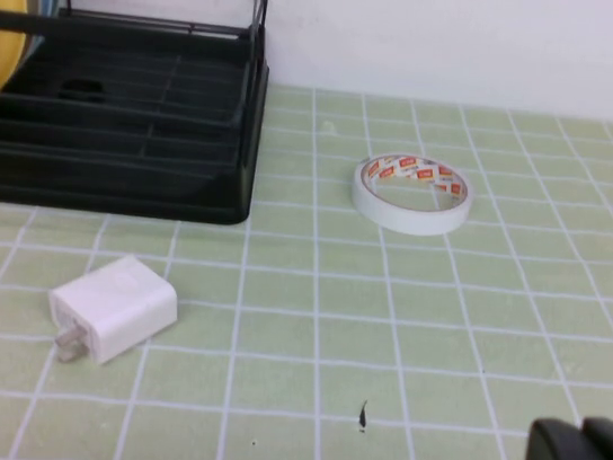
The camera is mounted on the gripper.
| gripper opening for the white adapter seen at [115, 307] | 64mm |
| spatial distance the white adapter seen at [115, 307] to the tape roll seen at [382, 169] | 267mm |
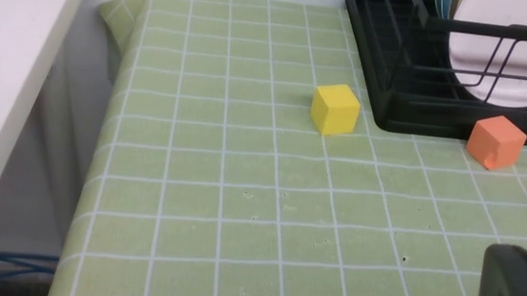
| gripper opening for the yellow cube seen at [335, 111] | 52mm |
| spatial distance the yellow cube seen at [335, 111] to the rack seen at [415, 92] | 111mm |
